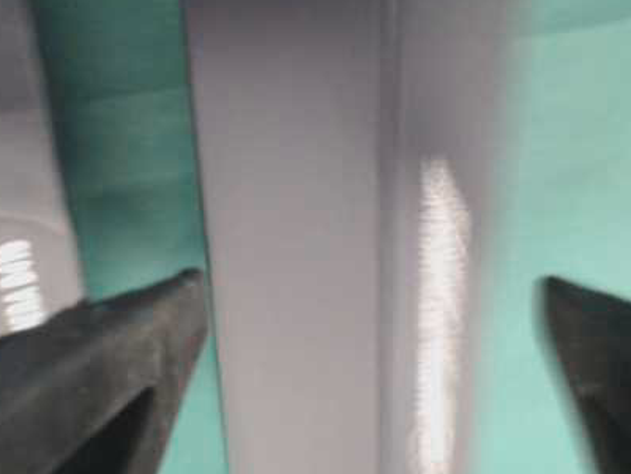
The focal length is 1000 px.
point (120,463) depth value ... 5.4 inches
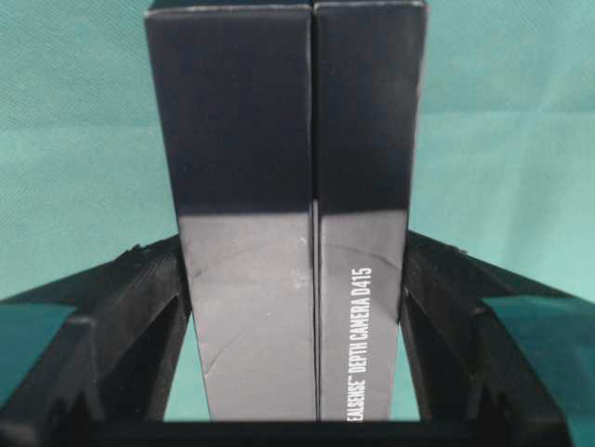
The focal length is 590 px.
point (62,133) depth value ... 9.0 inches
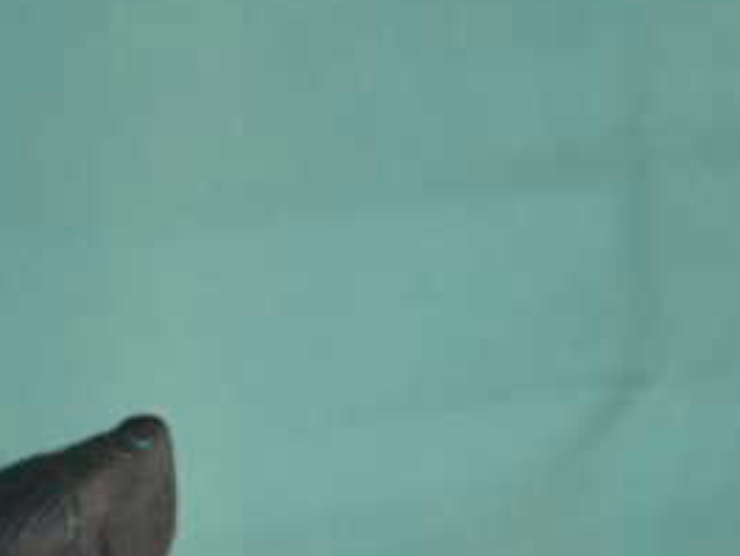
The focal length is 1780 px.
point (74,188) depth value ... 14.2 inches
